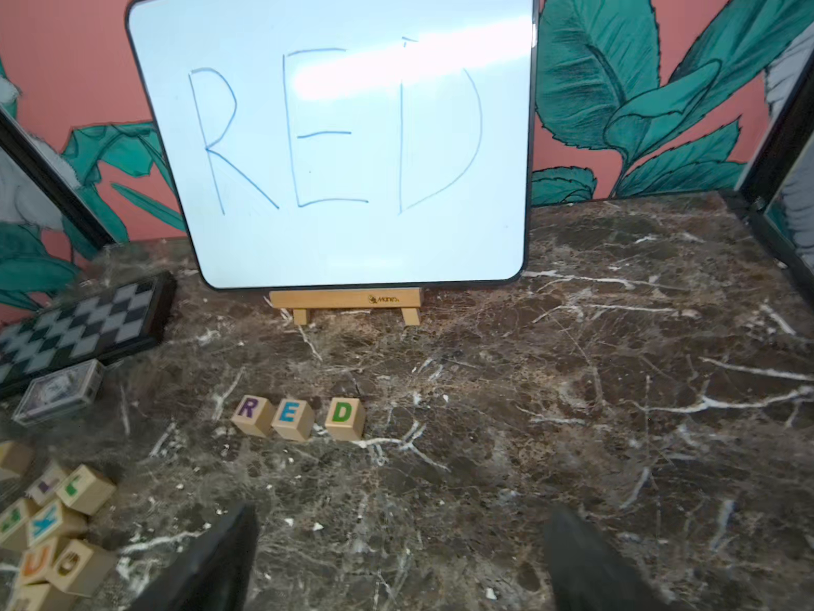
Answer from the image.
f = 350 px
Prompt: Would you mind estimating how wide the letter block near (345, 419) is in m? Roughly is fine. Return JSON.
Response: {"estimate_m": 0.04}

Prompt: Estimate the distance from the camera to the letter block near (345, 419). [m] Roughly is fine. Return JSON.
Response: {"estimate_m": 0.35}

